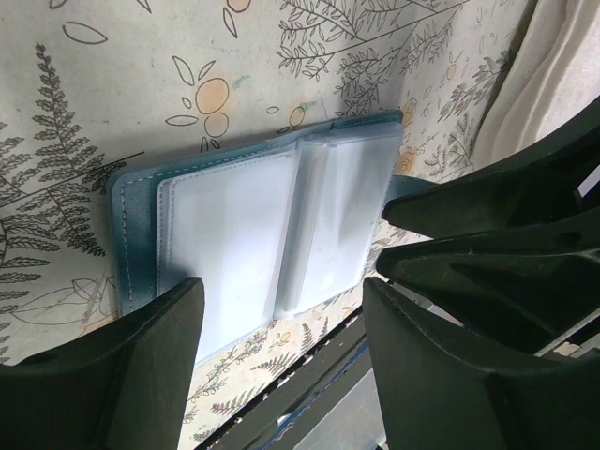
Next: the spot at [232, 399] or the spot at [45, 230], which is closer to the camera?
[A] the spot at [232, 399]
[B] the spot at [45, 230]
B
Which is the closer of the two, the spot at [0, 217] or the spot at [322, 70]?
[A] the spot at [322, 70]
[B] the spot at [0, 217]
B
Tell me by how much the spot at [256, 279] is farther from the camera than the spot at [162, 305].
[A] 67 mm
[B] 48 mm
A
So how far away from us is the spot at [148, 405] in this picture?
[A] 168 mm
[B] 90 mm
B
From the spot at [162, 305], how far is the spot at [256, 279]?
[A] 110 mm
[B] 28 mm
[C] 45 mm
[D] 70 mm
D
